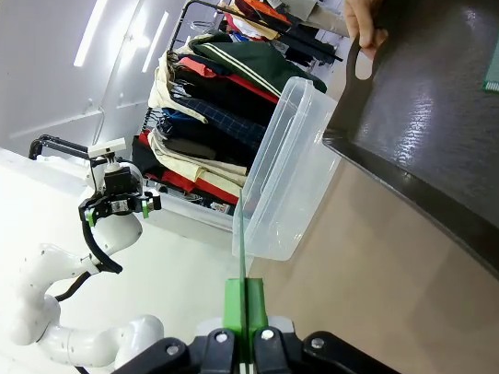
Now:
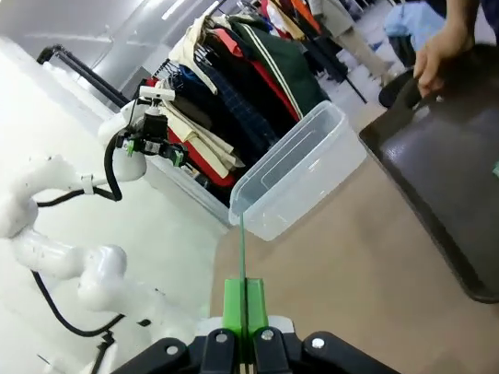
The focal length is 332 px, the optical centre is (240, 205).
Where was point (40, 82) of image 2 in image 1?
[36, 176]
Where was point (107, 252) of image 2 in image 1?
[138, 326]
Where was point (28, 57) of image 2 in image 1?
[19, 157]
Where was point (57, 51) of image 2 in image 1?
[44, 141]
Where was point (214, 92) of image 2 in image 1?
[204, 121]
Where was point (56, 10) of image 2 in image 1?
[32, 103]
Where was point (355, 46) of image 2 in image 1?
[328, 21]
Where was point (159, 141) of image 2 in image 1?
[126, 197]
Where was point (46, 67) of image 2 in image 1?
[40, 160]
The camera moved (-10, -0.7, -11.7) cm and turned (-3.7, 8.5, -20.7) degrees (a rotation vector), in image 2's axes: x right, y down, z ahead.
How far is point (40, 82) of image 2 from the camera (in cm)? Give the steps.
Same point in image 1: (36, 176)
Lens distortion: too large to triangulate
Depth ≈ 164.1 cm
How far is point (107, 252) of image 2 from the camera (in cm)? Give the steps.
Same point in image 1: (138, 326)
Lens distortion: too large to triangulate
Depth ≈ 89.9 cm
